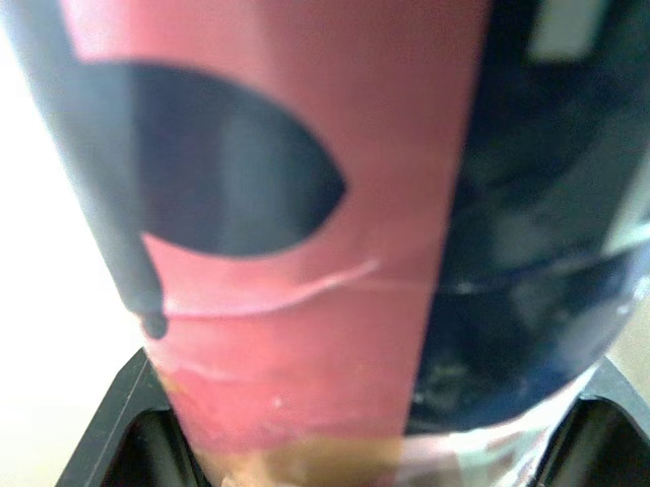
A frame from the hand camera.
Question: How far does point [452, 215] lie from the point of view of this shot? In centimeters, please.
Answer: 4.3 cm.

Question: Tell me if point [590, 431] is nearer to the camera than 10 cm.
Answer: yes

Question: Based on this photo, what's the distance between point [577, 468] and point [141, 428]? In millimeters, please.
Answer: roughly 70 mm

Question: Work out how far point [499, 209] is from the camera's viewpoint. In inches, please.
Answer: The depth is 1.7 in.

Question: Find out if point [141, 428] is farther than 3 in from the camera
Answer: no

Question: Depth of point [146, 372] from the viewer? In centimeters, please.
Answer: About 6.6 cm.

